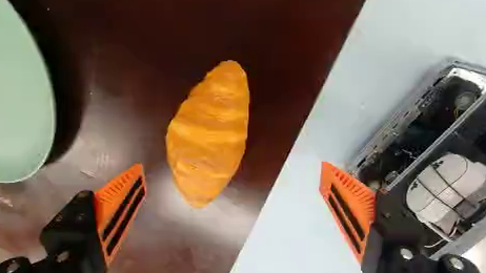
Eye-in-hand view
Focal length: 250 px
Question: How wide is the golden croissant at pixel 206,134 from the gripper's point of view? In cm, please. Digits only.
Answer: 6.3

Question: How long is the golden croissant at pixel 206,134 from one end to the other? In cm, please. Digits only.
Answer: 11.3

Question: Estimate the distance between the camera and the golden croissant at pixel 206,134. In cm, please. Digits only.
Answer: 19.3

